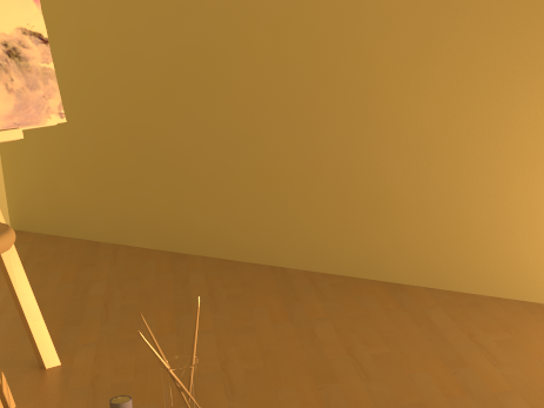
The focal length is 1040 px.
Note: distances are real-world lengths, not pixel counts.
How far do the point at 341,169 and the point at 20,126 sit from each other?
1261 millimetres

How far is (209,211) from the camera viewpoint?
14.5 feet

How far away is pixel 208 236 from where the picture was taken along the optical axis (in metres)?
4.44

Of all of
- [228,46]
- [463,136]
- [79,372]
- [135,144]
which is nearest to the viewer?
[79,372]

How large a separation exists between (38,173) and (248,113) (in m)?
1.39

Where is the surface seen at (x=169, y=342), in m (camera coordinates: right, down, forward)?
(-0.33, 0.45, 3.41)

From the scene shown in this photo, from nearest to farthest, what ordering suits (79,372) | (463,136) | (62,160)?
(79,372)
(463,136)
(62,160)

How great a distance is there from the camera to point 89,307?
3870 millimetres

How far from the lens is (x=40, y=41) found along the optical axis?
10.7 ft

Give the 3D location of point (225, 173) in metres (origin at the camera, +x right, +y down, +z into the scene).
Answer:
(-0.19, -0.12, 4.31)

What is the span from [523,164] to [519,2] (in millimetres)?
523

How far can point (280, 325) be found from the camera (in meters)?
3.50

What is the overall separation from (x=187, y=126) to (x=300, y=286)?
91cm

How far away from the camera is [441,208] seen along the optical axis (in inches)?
145

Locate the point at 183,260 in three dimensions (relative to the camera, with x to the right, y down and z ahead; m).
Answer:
(-0.37, 0.24, 4.44)

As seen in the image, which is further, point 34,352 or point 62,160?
point 62,160

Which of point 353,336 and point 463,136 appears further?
point 463,136

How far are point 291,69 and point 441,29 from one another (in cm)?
67

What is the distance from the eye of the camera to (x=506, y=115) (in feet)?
11.3

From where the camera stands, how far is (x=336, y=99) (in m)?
3.88

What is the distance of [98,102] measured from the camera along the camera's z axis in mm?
4701

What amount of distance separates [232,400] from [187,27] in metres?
1.88

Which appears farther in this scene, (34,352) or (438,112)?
(438,112)
